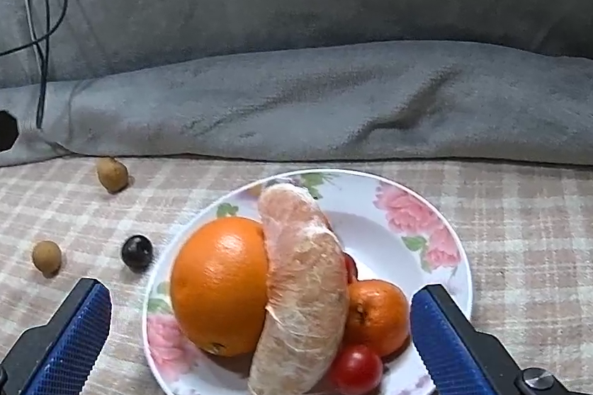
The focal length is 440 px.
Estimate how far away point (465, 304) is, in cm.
18.7
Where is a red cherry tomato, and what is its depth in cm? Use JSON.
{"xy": [358, 370], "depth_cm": 17.5}
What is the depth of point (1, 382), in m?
0.069
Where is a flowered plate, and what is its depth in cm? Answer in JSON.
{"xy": [397, 238], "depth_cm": 24.5}
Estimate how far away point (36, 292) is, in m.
0.304
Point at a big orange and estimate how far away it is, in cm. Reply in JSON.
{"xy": [220, 267], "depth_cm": 20.2}
